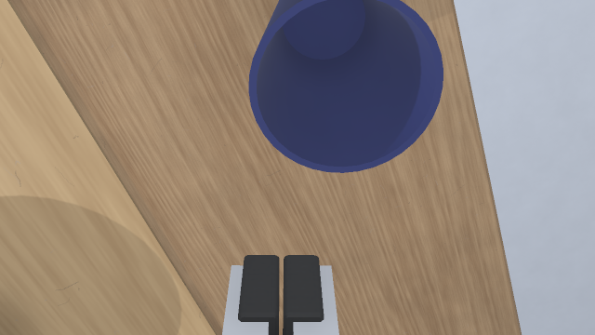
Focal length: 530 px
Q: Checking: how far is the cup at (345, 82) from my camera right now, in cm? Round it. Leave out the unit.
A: 28
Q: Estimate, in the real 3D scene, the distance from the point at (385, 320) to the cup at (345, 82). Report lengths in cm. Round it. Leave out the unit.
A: 22
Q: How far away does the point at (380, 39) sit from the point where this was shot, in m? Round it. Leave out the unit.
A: 0.27
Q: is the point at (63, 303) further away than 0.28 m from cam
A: yes
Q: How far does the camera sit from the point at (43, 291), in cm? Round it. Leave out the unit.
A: 39
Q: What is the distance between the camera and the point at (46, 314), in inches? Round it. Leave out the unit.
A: 16
